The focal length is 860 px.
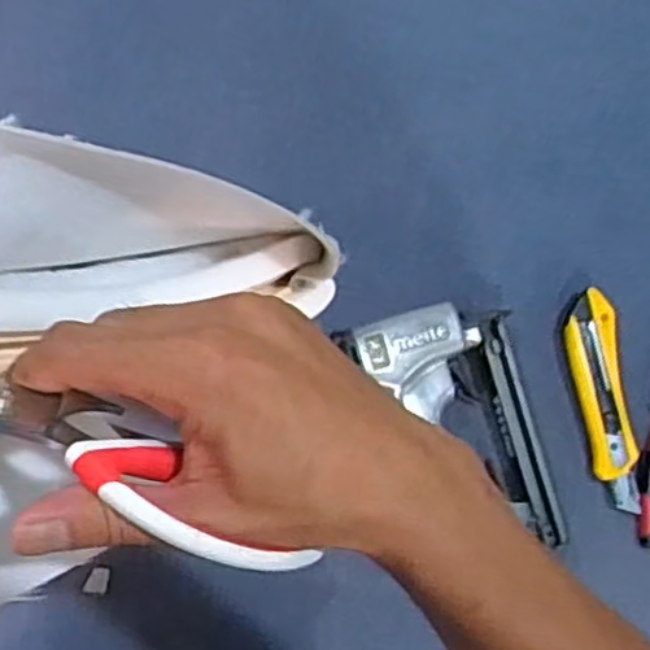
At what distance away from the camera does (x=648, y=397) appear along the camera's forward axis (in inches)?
26.77

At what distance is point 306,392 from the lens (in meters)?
0.27

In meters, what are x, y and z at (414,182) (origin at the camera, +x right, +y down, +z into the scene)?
(0.065, -0.103, 0.694)

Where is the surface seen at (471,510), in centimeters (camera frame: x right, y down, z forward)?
(4.7, 6.2, 28.2)

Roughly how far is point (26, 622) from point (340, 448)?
414 millimetres

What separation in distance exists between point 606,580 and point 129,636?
0.36m

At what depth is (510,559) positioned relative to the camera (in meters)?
0.28

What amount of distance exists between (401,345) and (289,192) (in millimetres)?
152

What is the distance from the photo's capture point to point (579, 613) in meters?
0.29

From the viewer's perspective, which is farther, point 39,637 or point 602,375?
point 602,375

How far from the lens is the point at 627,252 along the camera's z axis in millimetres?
696

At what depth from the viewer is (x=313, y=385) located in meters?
0.27

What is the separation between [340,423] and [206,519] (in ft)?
0.17

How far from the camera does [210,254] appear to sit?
451 mm

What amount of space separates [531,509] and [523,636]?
0.37 metres

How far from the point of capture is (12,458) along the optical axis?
33.4 cm

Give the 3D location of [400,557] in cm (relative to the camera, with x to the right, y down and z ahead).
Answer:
(2.4, 7.5, 27.1)

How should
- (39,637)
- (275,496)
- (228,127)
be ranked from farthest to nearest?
1. (228,127)
2. (39,637)
3. (275,496)

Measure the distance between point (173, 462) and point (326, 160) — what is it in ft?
1.47

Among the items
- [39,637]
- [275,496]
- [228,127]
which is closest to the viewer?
[275,496]

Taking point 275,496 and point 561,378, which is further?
point 561,378

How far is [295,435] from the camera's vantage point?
261mm
